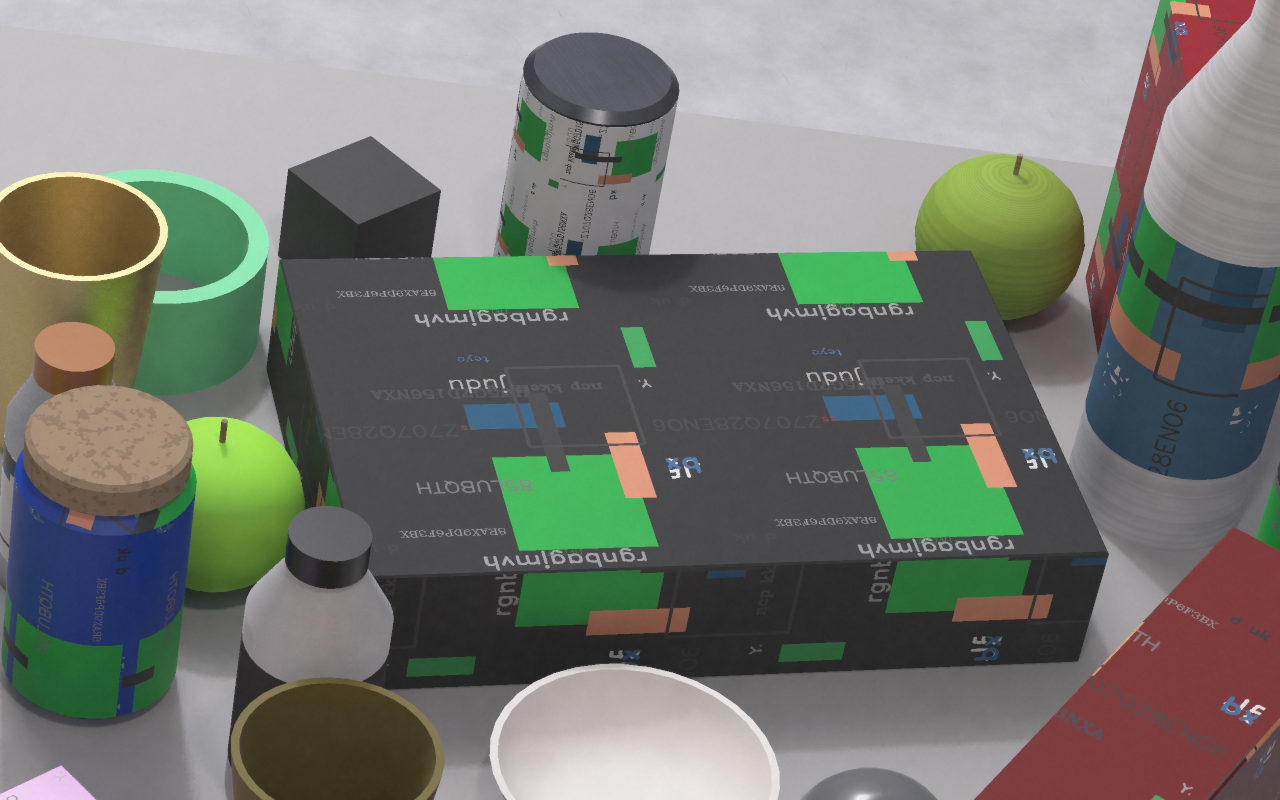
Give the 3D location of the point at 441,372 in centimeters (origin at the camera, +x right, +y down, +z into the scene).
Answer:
(-7.9, -1.1, 166.8)

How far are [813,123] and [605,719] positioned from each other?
4.948 feet

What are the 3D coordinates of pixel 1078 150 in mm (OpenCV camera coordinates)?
(324, -184, 3083)

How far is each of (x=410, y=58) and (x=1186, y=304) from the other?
144.8 cm

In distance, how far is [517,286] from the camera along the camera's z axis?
1.721 meters

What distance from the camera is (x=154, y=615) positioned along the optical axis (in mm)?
1540

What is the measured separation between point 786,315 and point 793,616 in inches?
6.29

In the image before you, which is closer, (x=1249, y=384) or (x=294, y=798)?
(x=294, y=798)

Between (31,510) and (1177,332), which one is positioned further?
(1177,332)

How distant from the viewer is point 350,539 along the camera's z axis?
1480mm

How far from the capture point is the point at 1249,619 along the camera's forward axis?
4.208ft

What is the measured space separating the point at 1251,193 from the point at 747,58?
59.19 inches

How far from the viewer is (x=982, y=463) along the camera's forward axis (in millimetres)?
1675

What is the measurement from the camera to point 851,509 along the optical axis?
64.54 inches

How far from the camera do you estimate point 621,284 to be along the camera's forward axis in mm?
1732

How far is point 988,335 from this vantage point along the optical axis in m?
1.743

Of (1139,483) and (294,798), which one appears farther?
(1139,483)
